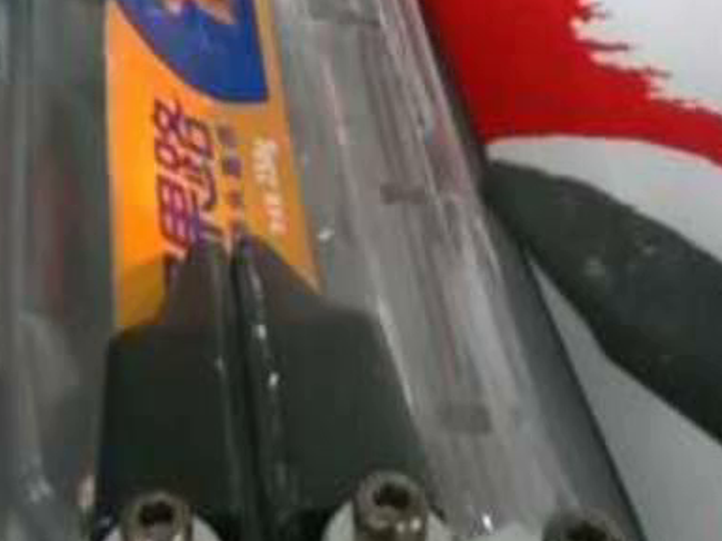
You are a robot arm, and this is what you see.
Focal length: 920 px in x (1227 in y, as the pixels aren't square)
dist pixel x=660, y=464 to the stickered lid at x=185, y=109? (in cm) Roughly is fine. Answer in a sentence.

Between pixel x=660, y=464 and the stickered lid at x=185, y=109, the distance is 20 centimeters.

How much larger is the depth of pixel x=578, y=38 than that of the stickered lid at x=185, y=109? (in cm) Roughly is fine. Answer in a sentence.

With the stickered lid at x=185, y=109 set to zero depth, pixel x=578, y=38 sits at 16 centimeters.

Looking from the camera, how much further away is pixel x=692, y=19 than pixel x=604, y=307? (in cm) Roughly is fine. Answer in a sentence.

Pixel x=692, y=19 sits deeper in the scene than pixel x=604, y=307, by 11 centimeters.

Give me the depth of pixel x=538, y=4. (in cm) Roughly is fine. Answer in a sentence.

From where the picture was taken, pixel x=538, y=4 is about 32 centimeters away.

Checking: how far is pixel x=540, y=324 from pixel x=538, y=4? (in cm) Roughly is fine. Answer in a sentence.

The straight-line distance between pixel x=540, y=324 and pixel x=538, y=4 is 8 centimeters.

